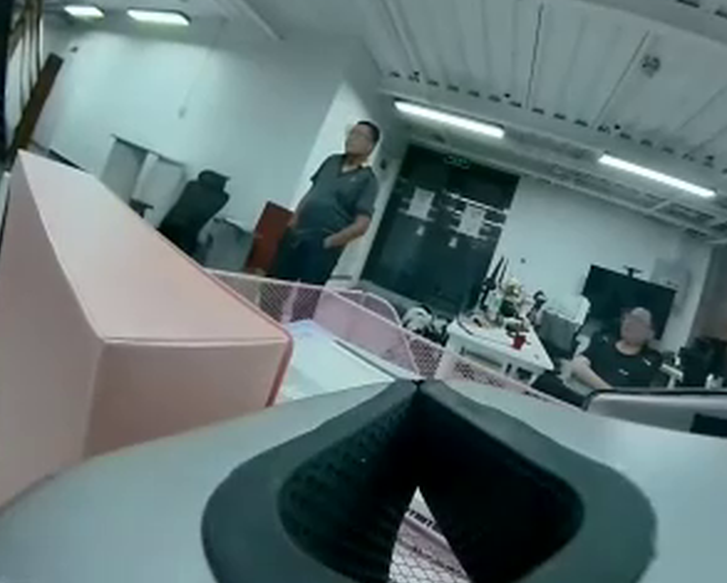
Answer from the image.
Q: Report the depth value at point x=410, y=8. (Unit: metres) Reply in plain English.
A: I'd estimate 2.35m.
Q: Say which is more distant from the camera: point x=596, y=117 or point x=117, y=1. Reply in plain English.
A: The farther one is point x=117, y=1.
Q: I want to know how far point x=102, y=112 is from the camera. (Unit: metres) Reply in plain English.
A: It's about 3.92m away.
Q: What's the camera's distance to point x=102, y=13 in metres? Reply in plain English.
A: It's roughly 3.73m from the lens.
Q: Guess how far point x=316, y=127 is from the lens. (Unit: metres) Reply in plain English.
A: Roughly 3.20m.
